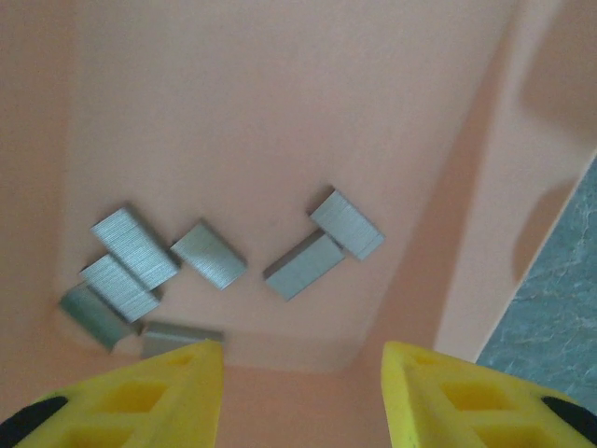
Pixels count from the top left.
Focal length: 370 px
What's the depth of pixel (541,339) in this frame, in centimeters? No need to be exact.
Roughly 17cm.

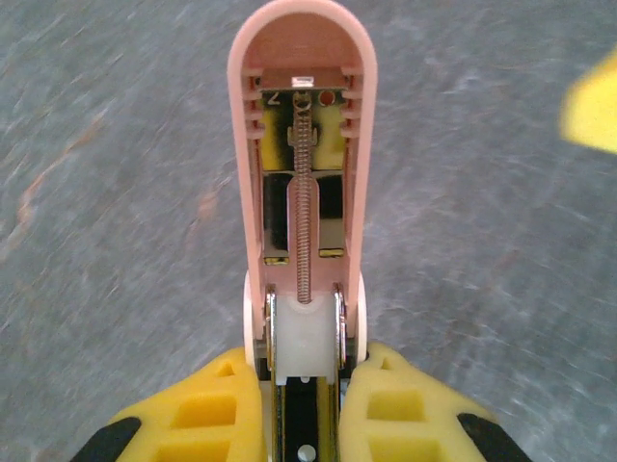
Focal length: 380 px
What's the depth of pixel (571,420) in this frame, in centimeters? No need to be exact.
Roughly 20cm.

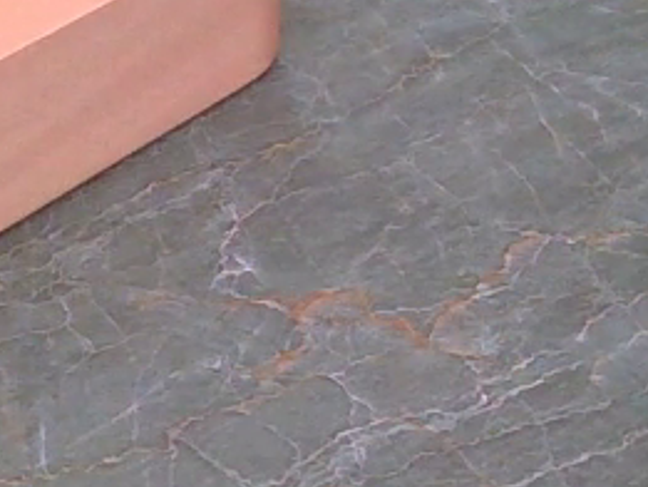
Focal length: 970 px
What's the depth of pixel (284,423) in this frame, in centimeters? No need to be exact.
Roughly 18cm.

